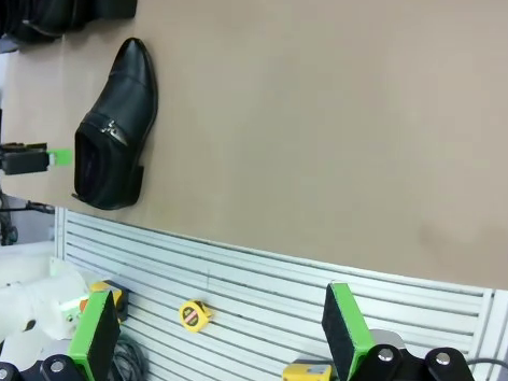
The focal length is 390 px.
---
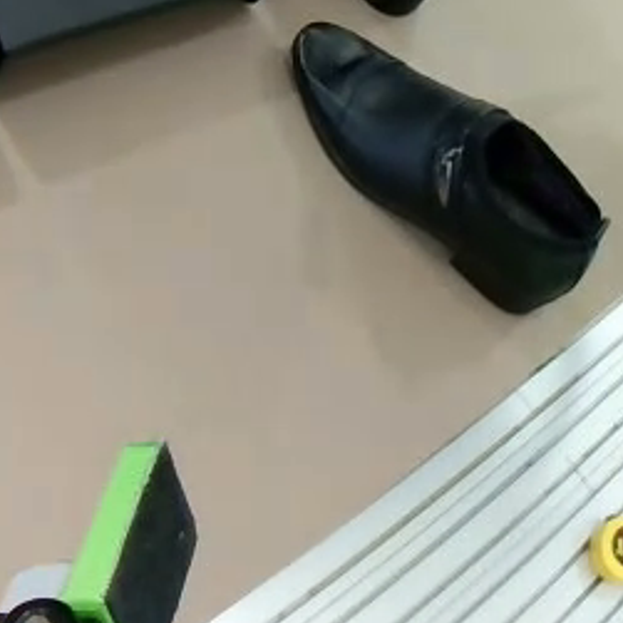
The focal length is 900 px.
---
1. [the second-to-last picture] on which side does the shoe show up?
Left.
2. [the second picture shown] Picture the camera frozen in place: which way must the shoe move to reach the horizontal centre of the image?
Left.
